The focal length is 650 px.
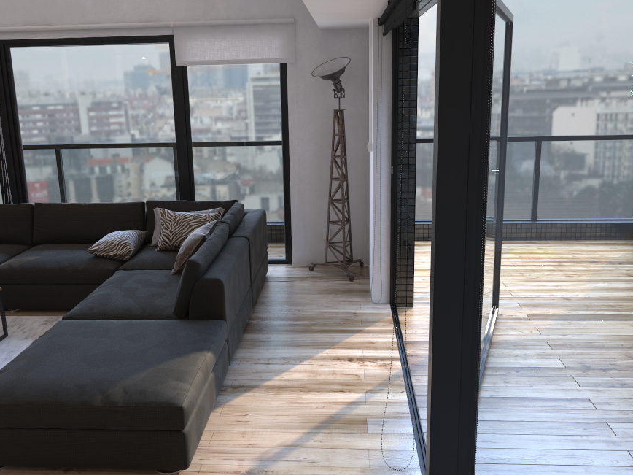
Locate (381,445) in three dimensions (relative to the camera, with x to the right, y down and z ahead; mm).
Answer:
(301, 971, 3040)

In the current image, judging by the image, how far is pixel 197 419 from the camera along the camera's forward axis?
117 inches

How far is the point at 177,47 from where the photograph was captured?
546 centimetres

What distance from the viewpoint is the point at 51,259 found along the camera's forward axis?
485cm

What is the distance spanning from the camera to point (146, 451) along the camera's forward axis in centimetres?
278

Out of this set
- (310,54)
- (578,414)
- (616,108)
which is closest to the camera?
(616,108)

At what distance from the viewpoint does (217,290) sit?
12.0 feet

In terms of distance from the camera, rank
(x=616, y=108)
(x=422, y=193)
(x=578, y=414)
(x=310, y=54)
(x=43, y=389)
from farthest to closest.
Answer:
(x=422, y=193)
(x=310, y=54)
(x=43, y=389)
(x=578, y=414)
(x=616, y=108)

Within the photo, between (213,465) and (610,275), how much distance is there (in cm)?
184

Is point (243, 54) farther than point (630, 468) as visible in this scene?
Yes

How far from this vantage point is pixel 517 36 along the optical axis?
1.99 m

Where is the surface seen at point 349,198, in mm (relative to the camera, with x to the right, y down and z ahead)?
(293, -349, 5728)

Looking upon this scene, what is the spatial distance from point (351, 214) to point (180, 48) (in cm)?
206

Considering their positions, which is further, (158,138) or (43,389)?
(158,138)

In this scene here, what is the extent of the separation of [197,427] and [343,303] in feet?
6.95

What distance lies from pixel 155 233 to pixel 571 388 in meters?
3.67

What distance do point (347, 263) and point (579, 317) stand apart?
3.52 meters

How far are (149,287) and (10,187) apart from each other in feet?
8.40

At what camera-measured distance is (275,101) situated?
563 cm

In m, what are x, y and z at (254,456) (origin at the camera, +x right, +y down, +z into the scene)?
(-0.28, 1.00, 2.96)

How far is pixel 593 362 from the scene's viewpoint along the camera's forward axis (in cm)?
224

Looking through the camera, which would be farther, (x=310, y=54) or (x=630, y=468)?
(x=310, y=54)

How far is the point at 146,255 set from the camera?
4882 mm
